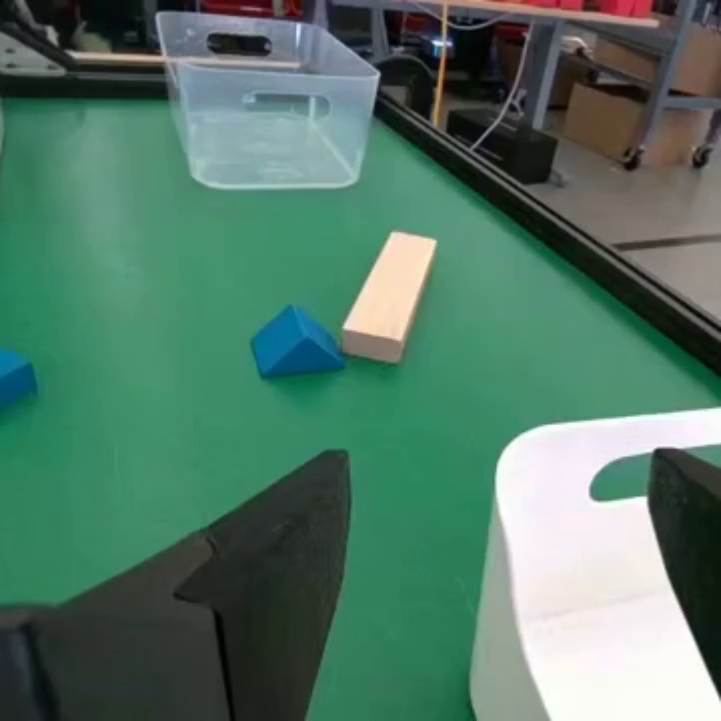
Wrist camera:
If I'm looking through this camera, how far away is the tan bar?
About 0.340 metres
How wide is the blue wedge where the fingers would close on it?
About 0.038 metres
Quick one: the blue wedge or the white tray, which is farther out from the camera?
The blue wedge
